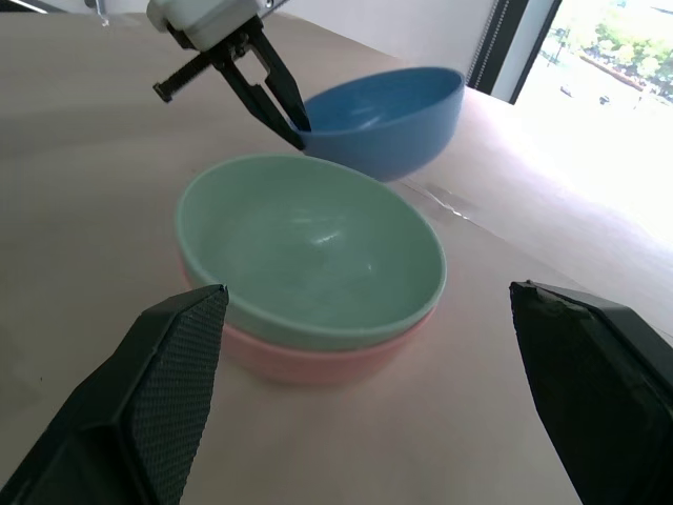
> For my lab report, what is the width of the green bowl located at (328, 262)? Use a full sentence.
To fit around the green bowl located at (328, 262), the fingers should spread 13 cm.
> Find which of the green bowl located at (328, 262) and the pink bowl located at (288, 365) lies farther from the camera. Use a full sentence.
In this photo, of the green bowl located at (328, 262) and the pink bowl located at (288, 365), the more distant one is the green bowl.
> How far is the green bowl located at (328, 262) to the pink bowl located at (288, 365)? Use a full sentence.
A string stretched from the green bowl located at (328, 262) to the pink bowl located at (288, 365) would measure 9 cm.
